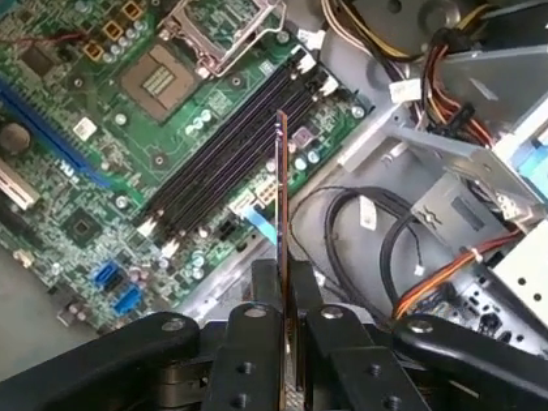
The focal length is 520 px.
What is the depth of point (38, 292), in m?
0.348
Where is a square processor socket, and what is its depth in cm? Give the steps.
Location: (157, 81)
Opposite edges: (138, 60), (181, 103)
Size in pixels = √((181 - 138)² + (103 - 60)²) = 61 px
Actual size ≈ 4.0 cm
Distance from the camera = focal length × actual size / size in pixels = 520 × 4.0 / 61 = 34.1 cm
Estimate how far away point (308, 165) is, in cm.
35.3
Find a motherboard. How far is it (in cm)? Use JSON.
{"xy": [95, 120], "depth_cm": 34.7}
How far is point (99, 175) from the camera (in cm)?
35.0
